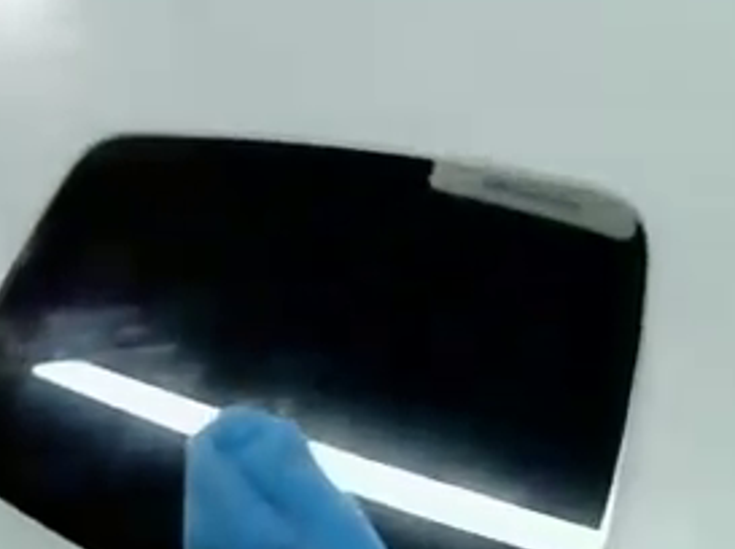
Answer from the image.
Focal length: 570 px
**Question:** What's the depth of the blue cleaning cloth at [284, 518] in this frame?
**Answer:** 109 mm

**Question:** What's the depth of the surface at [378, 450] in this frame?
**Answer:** 141 mm

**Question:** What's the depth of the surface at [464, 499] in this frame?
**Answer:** 131 mm

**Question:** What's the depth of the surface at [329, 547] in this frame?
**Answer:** 108 mm

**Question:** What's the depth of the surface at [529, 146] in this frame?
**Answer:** 201 mm

